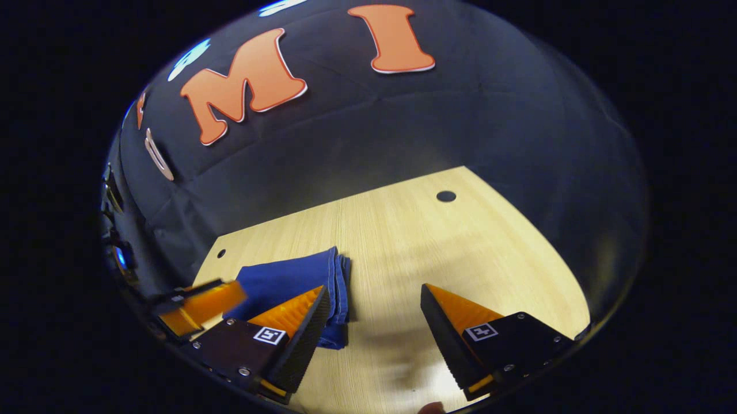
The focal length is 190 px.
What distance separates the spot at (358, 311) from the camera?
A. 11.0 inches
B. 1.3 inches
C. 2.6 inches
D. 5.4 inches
A.
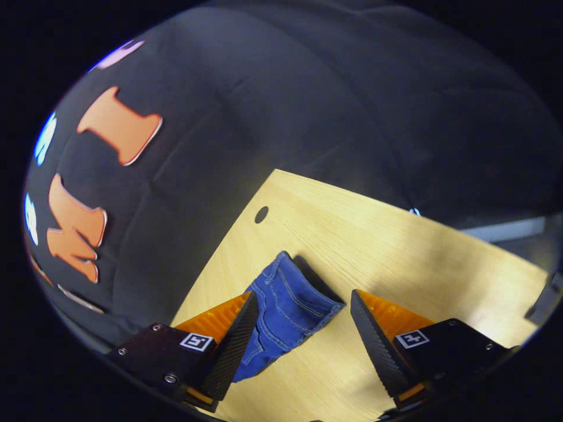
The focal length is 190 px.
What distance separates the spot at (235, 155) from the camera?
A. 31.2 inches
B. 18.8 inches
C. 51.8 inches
B.
